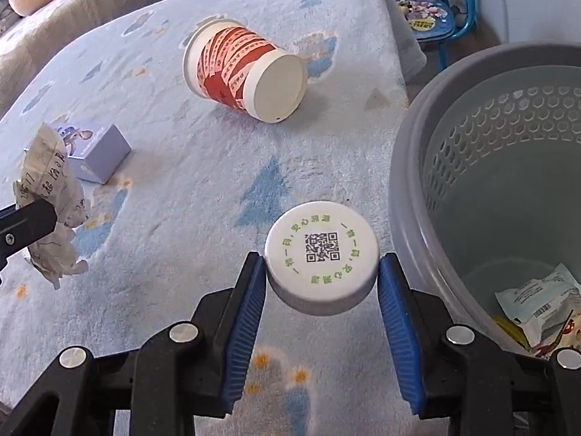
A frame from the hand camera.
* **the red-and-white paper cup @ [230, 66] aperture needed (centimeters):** 6
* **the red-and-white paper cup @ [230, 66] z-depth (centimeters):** 25
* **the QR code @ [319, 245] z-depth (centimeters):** 12
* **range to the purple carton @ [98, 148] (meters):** 0.28
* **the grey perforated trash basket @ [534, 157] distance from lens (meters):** 0.29
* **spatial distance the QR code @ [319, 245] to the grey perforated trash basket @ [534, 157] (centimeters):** 25
